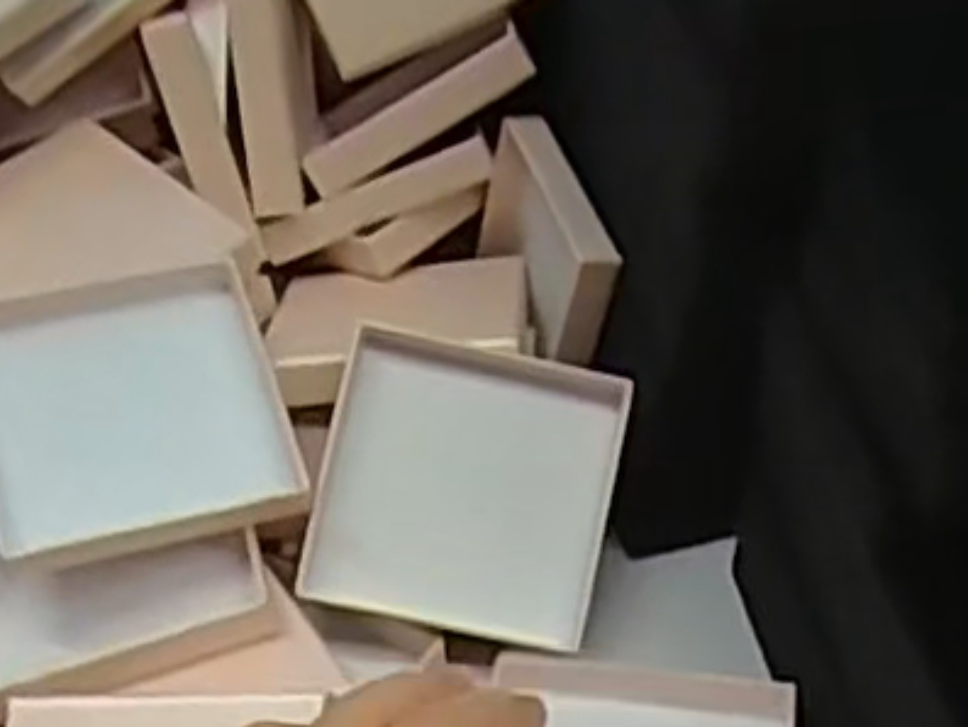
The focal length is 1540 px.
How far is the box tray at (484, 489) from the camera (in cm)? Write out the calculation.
Endpoints: (323, 458), (608, 519)
Real size: about 7.8 cm
Apparent size = sqrt((608 - 323)^2 + (519 - 458)^2) = 291 px
Distance from the camera = focal length * real size / apparent size = 1540 * 7.8 / 291 = 41.3 cm
